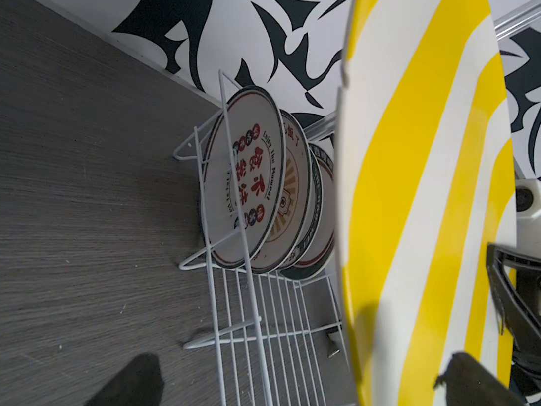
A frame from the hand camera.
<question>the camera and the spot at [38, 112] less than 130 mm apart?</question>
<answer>no</answer>
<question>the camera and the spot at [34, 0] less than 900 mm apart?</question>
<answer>yes</answer>
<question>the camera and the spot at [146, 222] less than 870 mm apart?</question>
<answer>yes</answer>
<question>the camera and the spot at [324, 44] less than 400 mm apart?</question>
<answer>no</answer>
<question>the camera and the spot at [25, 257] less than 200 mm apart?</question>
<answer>no</answer>
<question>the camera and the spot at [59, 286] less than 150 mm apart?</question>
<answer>no</answer>
